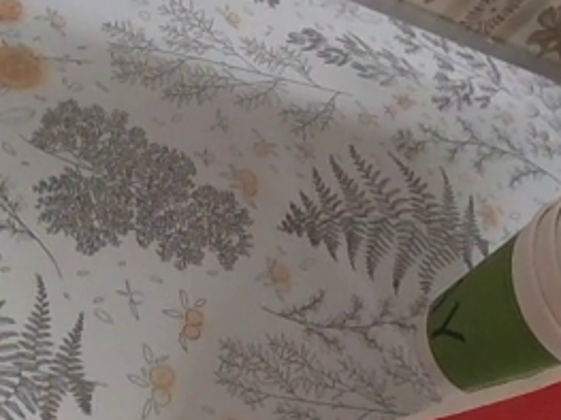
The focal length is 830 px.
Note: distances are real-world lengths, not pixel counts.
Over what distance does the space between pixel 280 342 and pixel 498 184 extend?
0.744ft

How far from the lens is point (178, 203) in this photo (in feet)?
1.490

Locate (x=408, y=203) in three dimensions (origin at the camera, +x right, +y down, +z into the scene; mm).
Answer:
(82, -4, 538)

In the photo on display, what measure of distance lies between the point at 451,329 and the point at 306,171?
129 mm

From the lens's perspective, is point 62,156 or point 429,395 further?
point 429,395

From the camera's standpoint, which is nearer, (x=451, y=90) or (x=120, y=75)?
(x=120, y=75)

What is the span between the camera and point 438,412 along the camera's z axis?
0.199 m

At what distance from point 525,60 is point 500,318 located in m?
0.335

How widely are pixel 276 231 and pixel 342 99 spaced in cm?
12.2

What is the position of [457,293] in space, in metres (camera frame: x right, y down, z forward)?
(0.097, 0.046, 0.460)

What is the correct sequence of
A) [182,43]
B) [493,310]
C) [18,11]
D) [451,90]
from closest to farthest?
[493,310] < [18,11] < [182,43] < [451,90]

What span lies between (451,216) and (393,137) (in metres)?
0.065

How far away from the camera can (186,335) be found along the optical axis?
0.421 m

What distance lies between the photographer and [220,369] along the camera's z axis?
0.422m

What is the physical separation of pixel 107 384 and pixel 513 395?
253 millimetres

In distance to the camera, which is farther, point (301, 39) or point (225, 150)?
point (301, 39)

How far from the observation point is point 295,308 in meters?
0.460

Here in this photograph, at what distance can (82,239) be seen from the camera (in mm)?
417

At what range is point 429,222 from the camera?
0.541 meters

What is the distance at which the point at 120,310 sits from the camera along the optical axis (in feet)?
1.347

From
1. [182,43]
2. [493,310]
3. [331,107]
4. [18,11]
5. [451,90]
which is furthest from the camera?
[451,90]

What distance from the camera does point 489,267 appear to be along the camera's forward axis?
439 mm

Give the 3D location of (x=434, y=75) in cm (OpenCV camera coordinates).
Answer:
(11.1, -9.8, 61.0)
